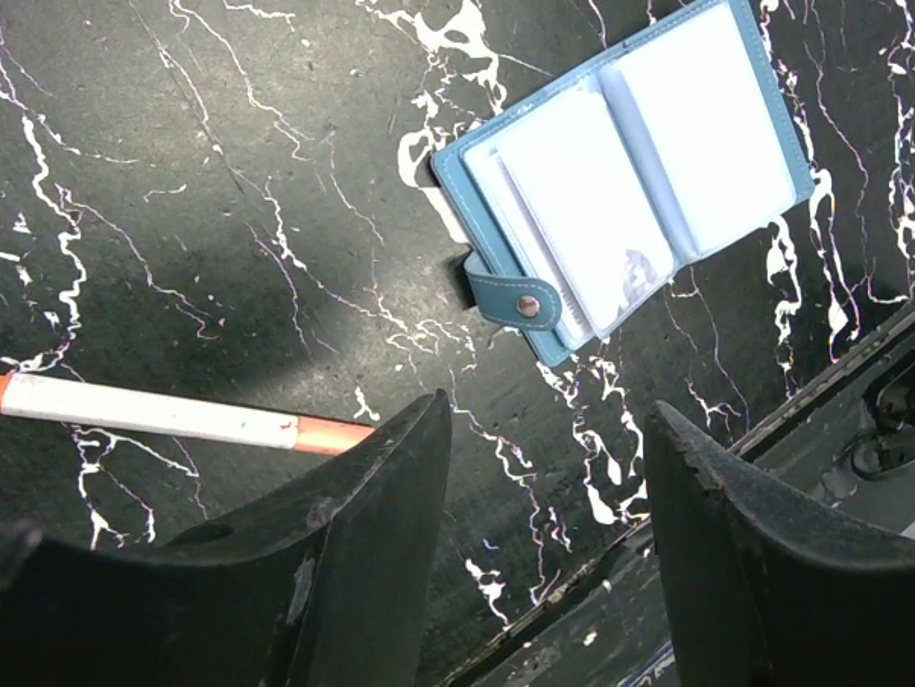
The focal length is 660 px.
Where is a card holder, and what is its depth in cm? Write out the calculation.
Pixel: (642, 163)
Endpoints: (567, 75), (681, 267)
Span in the image = sqrt((681 - 567)^2 + (267 - 75)^2) = 223 px
Actual span: about 9.9 cm
Depth = focal length * actual span / span in the image = 660 * 9.9 / 223 = 29.3 cm
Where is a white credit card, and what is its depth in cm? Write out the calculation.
Pixel: (561, 151)
Endpoints: (540, 106), (642, 299)
Span in the image = sqrt((642 - 540)^2 + (299 - 106)^2) = 218 px
Actual span: about 9.4 cm
Depth = focal length * actual span / span in the image = 660 * 9.4 / 218 = 28.5 cm
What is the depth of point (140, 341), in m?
0.219
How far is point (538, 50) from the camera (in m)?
0.267
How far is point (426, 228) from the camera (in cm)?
25.8
